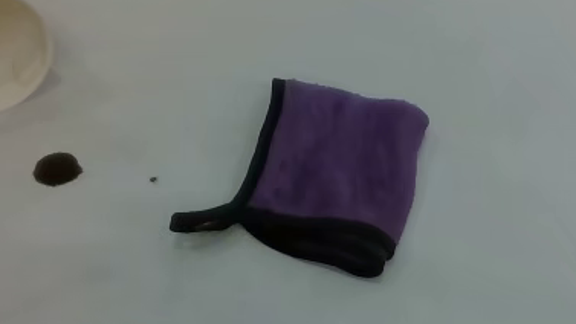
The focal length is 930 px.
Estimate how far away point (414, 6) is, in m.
0.678
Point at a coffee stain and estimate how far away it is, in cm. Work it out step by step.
Pixel: (57, 170)
Edges: (35, 180), (77, 158)
Apparent size = √((77 - 35)² + (180 - 158)²) = 47 px
Physical size ≈ 2.9 cm
Depth = focal length · physical size / apparent size = 930 · 2.9 / 47 = 57.4 cm
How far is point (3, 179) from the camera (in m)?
0.569
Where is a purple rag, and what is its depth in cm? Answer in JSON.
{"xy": [332, 171], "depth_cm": 57.5}
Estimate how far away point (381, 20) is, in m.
0.668
